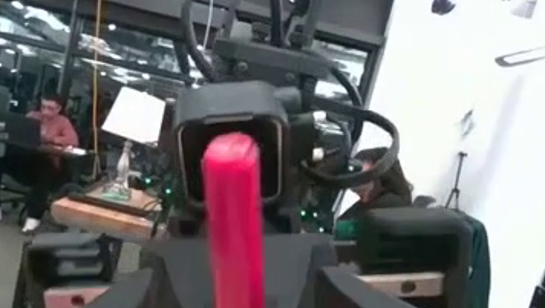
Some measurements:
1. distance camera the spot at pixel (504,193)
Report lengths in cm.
~400.0 cm
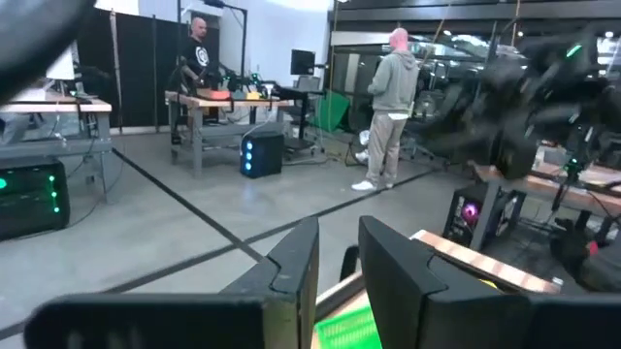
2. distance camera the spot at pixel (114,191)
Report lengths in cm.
~300.0 cm
